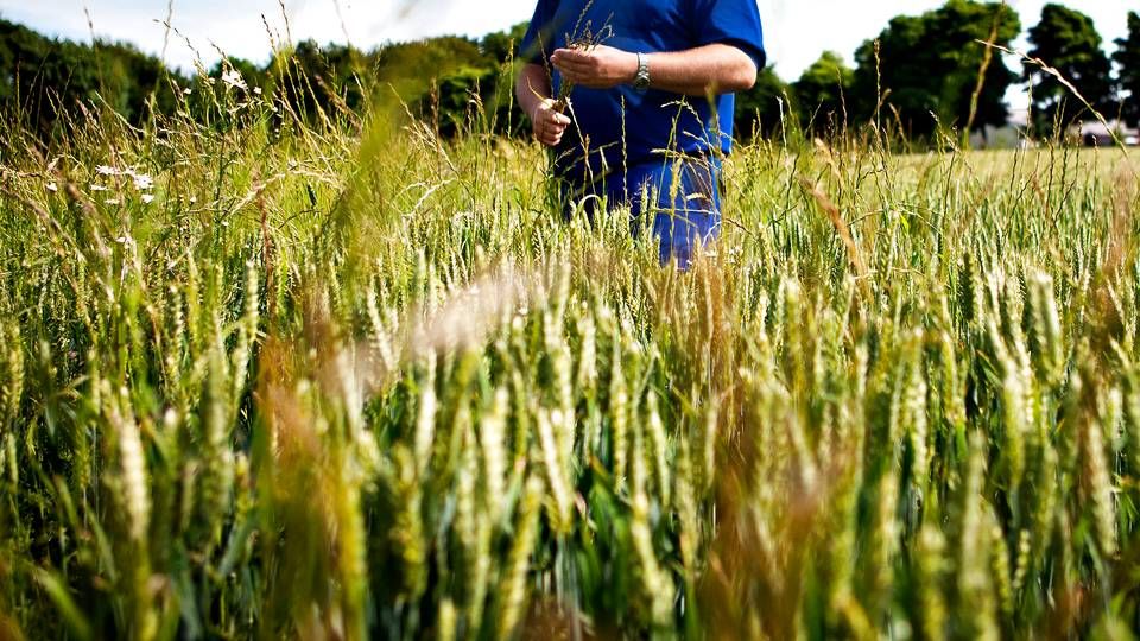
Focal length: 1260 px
the blue trousers at [662, 201] camera depth = 3.23 m
